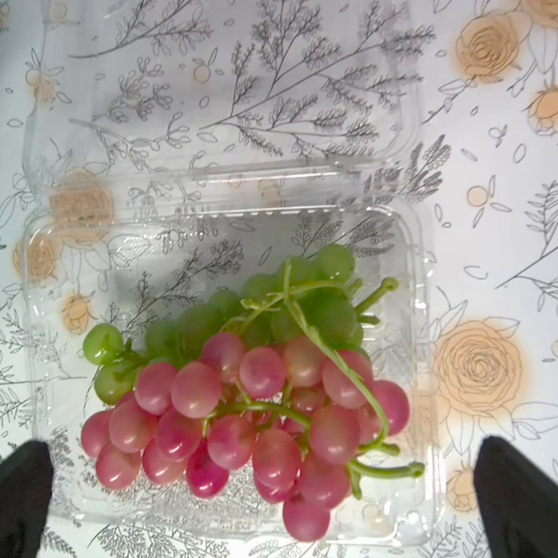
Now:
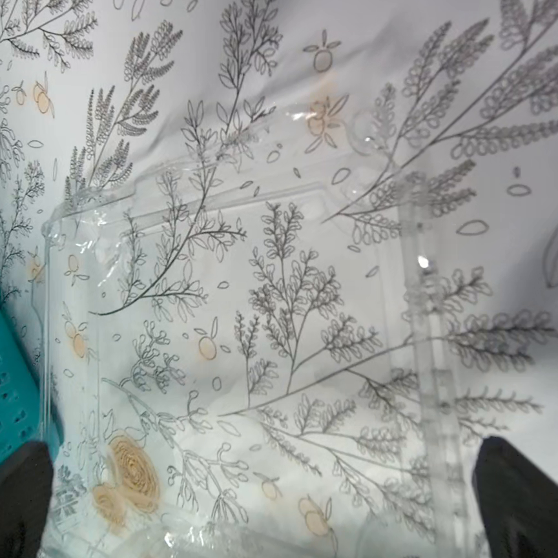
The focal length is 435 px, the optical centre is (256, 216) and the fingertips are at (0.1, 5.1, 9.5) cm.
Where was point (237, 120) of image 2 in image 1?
out of view
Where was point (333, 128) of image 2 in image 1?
out of view
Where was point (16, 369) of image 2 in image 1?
out of view
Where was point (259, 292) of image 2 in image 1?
[260, 26]
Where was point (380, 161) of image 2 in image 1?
out of view
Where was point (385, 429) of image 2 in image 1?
[335, 109]
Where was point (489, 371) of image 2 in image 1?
[400, 62]
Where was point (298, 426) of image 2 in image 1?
[270, 122]
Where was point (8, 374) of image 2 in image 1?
out of view
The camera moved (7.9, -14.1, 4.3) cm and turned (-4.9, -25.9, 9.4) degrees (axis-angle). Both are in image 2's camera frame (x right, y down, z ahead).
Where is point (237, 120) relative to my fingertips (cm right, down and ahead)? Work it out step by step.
Same point in image 1: out of view, so can't triangulate
Depth ≈ 14.4 cm
Right of the camera ≈ -0.6 cm
Down from the camera ≈ -3.0 cm
From the fingertips = (right, down, depth) - fingertips = (-0.6, -3.0, 14.4) - (0.1, 5.1, 9.5) = (-0.7, -8.1, 4.9) cm
Between the fingers? no
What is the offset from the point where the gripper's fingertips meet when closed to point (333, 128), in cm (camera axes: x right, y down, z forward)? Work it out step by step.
Same point in image 1: out of view, so can't triangulate
Depth ≈ 12.5 cm
Right of the camera = (x - centre x) * depth / focal length = (333 - 256) * 12.5 / 435 = 2.2 cm
Down from the camera = (y - centre y) * depth / focal length = (128 - 216) * 12.5 / 435 = -2.5 cm
From the fingertips = (right, down, depth) - fingertips = (2.2, -2.5, 12.5) - (0.1, 5.1, 9.5) = (2.1, -7.6, 3.0) cm
Between the fingers? no
